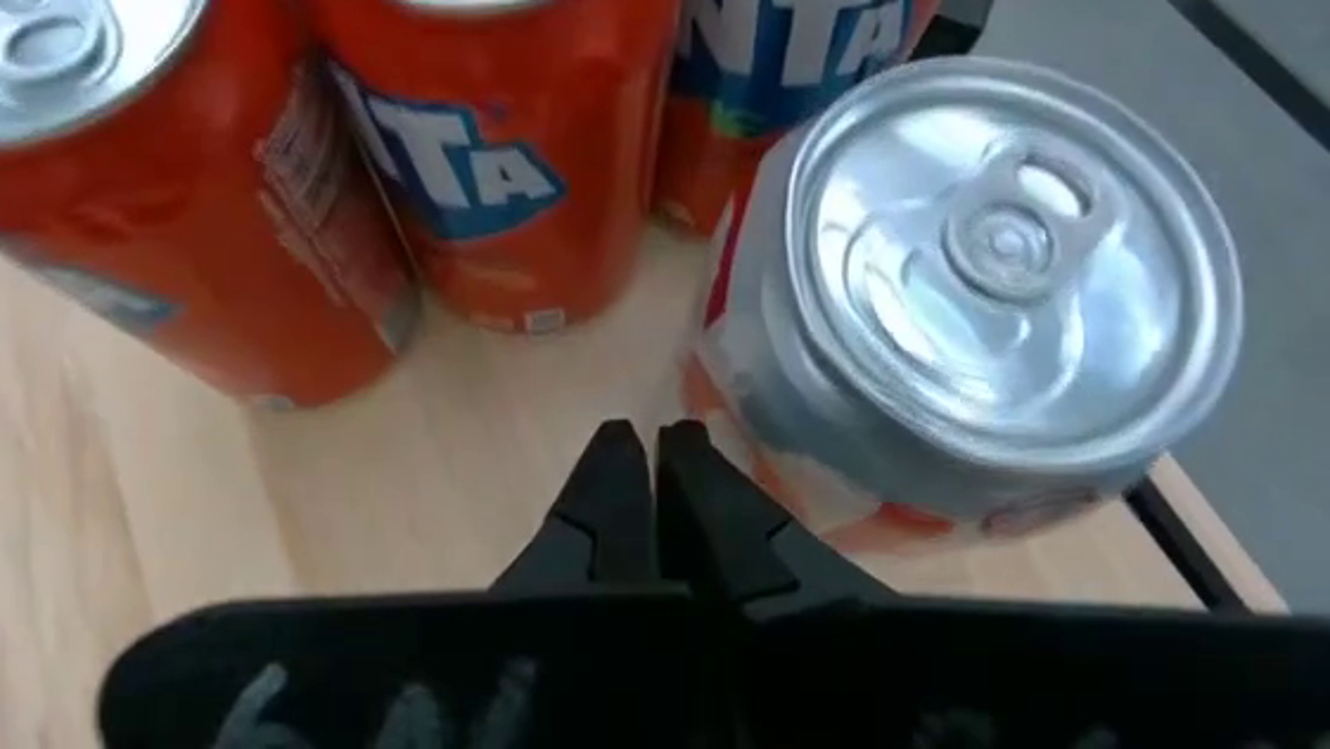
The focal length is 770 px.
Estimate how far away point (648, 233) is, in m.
0.231
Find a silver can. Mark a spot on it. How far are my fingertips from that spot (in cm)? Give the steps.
Where the fingertips would meet: at (656, 458), depth ≈ 10.9 cm
Silver can: at (958, 359), depth ≈ 9.8 cm
Ahead = object depth - fingertip depth = 9.8 - 10.9 = -1.1 cm
Right of the fingertips ≈ 3.7 cm
Down from the fingertips ≈ -1.4 cm
Straight-line distance = sqrt(ahead^2 + right^2 + down^2) = sqrt((-1.1)^2 + 3.7^2 + (-1.4)^2) = 4.1 cm
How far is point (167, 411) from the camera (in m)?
0.255
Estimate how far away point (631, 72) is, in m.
0.130
